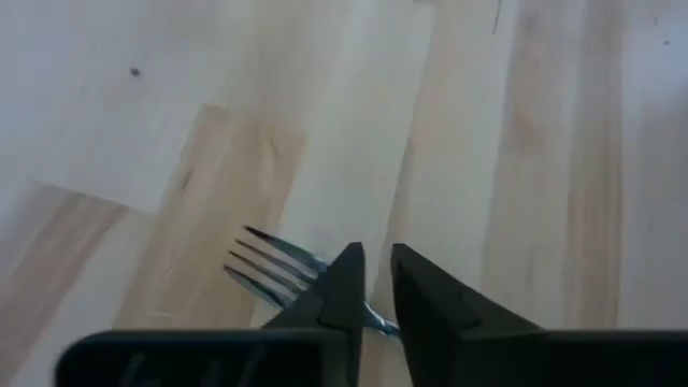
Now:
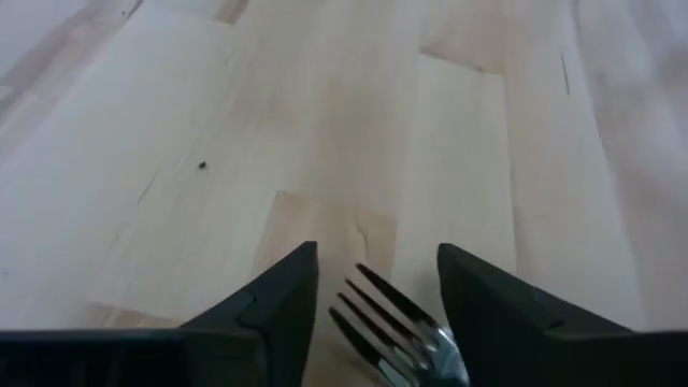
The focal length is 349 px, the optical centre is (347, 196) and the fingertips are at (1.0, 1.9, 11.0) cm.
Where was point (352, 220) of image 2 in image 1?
[266, 136]
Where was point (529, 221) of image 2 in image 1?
[417, 154]
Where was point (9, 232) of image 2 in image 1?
out of view
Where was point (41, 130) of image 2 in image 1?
out of view
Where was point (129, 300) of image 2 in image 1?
[74, 184]
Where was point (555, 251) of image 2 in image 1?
[428, 189]
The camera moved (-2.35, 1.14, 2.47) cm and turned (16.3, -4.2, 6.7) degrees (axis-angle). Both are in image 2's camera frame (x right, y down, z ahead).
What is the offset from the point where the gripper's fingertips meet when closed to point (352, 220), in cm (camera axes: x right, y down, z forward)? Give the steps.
Same point in image 1: (266, 136)
Lens distortion: small
Corrected for the turn = (266, 136) rotated by (-16.3, 4.2, -6.7) degrees = (292, 244)
Parallax in x = 292 - 352 = -60 px
Pixels from centre = 292 - 347 = -55 px
Depth = (focal length * move right - pixels from centre * move ahead) / parallax = (349 * (-2.35) - (-55) * 2.47) / (-60) = (-820.15 - (-135.85)) / (-60) = -684.3 / (-60) = 11.4 cm
Right of the camera = (x - centre x) * depth / focal length = (352 - 347) * 11.4 / 349 = 0.2 cm
Down from the camera = (y - centre y) * depth / focal length = (220 - 196) * 11.4 / 349 = 0.8 cm
From the fingertips = (right, down, depth) - fingertips = (0.2, 0.8, 11.4) - (1.0, 1.9, 11.0) = (-0.8, -1.1, 0.4) cm
Would closing now pinch that exact spot? maybe
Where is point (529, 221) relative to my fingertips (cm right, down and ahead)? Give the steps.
Same point in image 1: (417, 154)
Lens distortion: small
Corrected for the turn = (417, 154) rotated by (-16.3, 4.2, -6.7) degrees = (445, 244)
Parallax in x = 445 - 529 = -84 px
Pixels from centre = 445 - 347 = 98 px
Depth = (focal length * move right - pixels from centre * move ahead) / parallax = (349 * (-2.35) - 98 * 2.47) / (-84) = (-820.15 - 242.06) / (-84) = -1062.21 / (-84) = 12.6 cm
Right of the camera = (x - centre x) * depth / focal length = (529 - 347) * 12.6 / 349 = 6.6 cm
Down from the camera = (y - centre y) * depth / focal length = (221 - 196) * 12.6 / 349 = 0.9 cm
From the fingertips = (right, down, depth) - fingertips = (6.6, 0.9, 12.6) - (1.0, 1.9, 11.0) = (5.6, -1.0, 1.6) cm
Would closing now pinch that exact spot? no
